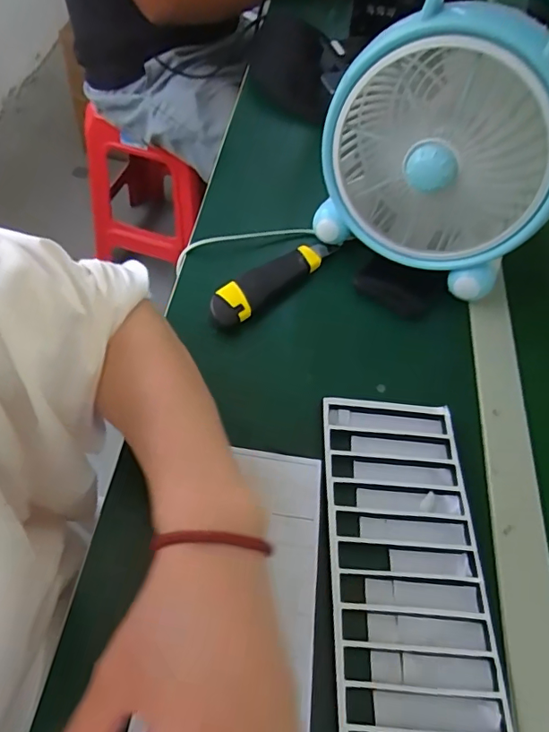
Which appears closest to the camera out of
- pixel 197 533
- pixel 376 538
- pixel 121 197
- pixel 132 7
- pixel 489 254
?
pixel 197 533

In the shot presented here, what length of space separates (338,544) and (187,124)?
919 millimetres

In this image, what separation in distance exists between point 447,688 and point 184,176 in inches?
45.24

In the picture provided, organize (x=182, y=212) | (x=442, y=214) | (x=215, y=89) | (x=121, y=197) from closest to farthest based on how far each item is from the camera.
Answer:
(x=442, y=214), (x=215, y=89), (x=182, y=212), (x=121, y=197)

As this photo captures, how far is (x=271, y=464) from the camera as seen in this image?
0.409 metres

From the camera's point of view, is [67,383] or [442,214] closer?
[67,383]

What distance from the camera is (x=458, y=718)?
12.84 inches

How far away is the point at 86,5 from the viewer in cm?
98.9

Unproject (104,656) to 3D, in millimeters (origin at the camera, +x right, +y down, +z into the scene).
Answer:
(-79, 135, 234)

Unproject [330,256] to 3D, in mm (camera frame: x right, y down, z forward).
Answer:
(59, -117, 568)

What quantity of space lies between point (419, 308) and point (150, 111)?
79.6 centimetres

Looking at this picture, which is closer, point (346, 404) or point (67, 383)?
point (67, 383)

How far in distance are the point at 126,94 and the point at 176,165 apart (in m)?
0.181

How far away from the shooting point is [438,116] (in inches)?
18.83

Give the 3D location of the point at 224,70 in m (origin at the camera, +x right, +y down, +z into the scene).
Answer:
(-0.099, -0.574, 1.033)

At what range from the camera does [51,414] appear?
12.47 inches

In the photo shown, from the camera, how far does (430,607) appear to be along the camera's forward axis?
1.195ft

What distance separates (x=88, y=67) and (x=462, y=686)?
1258 mm

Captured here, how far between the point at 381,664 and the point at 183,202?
1.175 metres

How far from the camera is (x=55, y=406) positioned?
1.041 feet

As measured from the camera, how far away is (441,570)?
380mm

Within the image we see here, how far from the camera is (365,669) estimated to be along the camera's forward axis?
1.097 feet

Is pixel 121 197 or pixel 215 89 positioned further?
pixel 121 197
